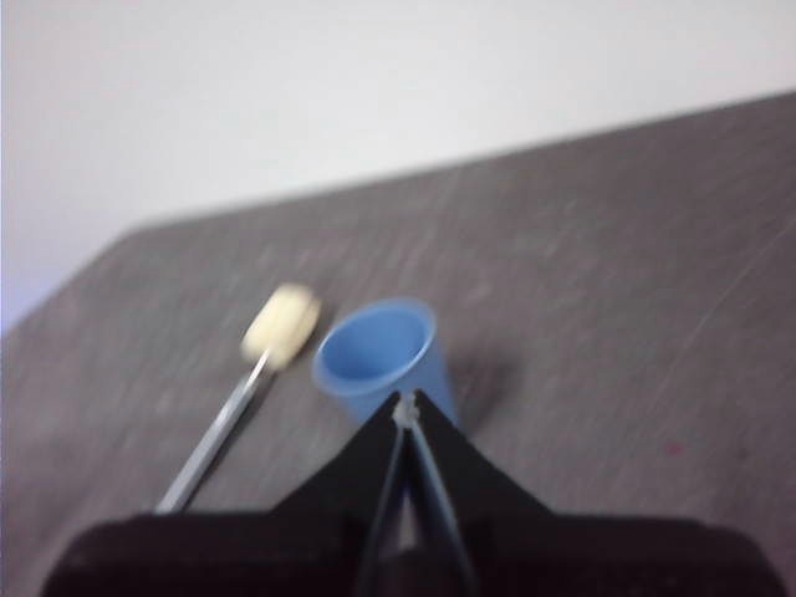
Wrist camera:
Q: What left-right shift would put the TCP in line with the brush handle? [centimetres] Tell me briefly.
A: Best guess: 18.0 centimetres left.
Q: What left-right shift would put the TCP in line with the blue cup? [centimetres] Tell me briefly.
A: Best guess: 1.8 centimetres left.
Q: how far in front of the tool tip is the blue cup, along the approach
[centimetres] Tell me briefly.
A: Estimated 25.1 centimetres.
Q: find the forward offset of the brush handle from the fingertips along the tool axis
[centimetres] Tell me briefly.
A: About 26.5 centimetres along the axis.
